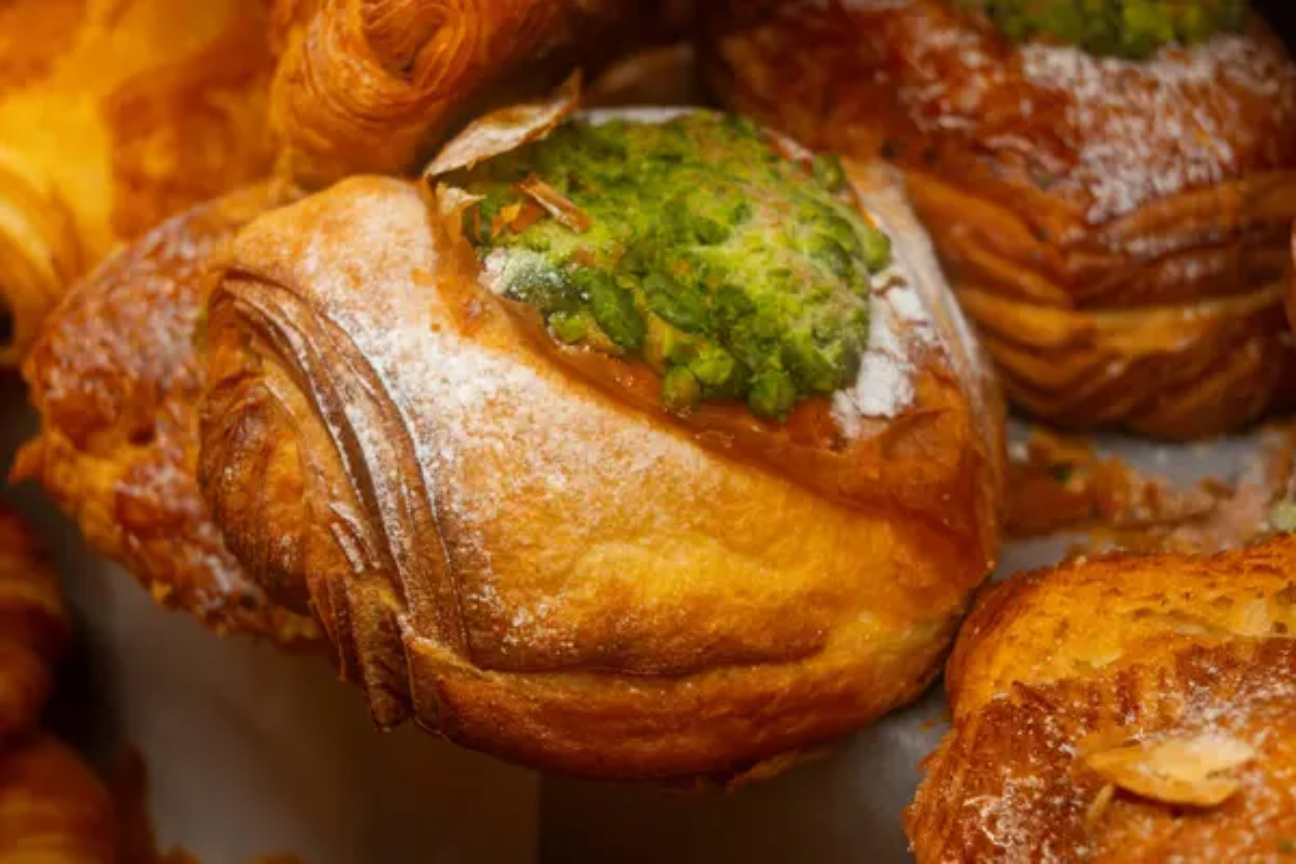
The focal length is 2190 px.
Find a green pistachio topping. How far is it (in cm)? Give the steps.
Pixel: (683, 255)
Edge pixels: (459, 182), (865, 316)
Size in pixels = √((865 − 459)² + (316 − 182)²) = 428 px
Real size ≈ 5.5 cm
Depth = focal length × real size ÷ size in pixels = 2190 × 5.5 ÷ 428 = 28.1 cm
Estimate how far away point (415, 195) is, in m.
0.290
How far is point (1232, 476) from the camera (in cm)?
33.0
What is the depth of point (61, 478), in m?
0.339
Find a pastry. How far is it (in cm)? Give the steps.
Pixel: (608, 441)
Edge pixels: (212, 363), (996, 513)
Size in pixels = √((996 − 212)² + (513 − 363)²) = 798 px
Real size ≈ 10.0 cm
Depth = focal length × real size ÷ size in pixels = 2190 × 10.0 ÷ 798 = 27.4 cm
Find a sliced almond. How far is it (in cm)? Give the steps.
Pixel: (1176, 767)
Edge pixels: (1085, 763), (1249, 761)
Size in pixels = √((1249 − 1085)² + (763 − 761)²) = 164 px
Real size ≈ 1.8 cm
Depth = focal length × real size ÷ size in pixels = 2190 × 1.8 ÷ 164 = 24.0 cm
